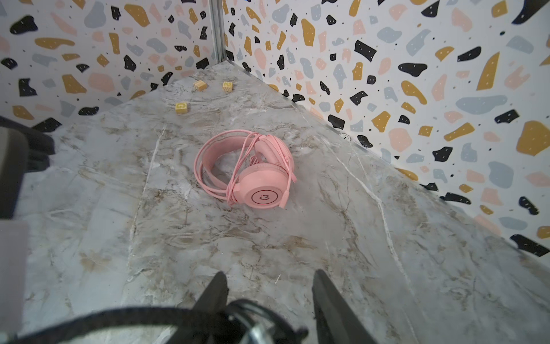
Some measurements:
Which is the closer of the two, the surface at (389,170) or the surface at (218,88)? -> The surface at (389,170)
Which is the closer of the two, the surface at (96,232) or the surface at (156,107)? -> The surface at (96,232)
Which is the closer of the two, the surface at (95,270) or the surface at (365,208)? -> The surface at (95,270)
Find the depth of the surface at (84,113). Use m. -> 0.571 m
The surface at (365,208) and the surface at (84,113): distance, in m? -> 0.814 m
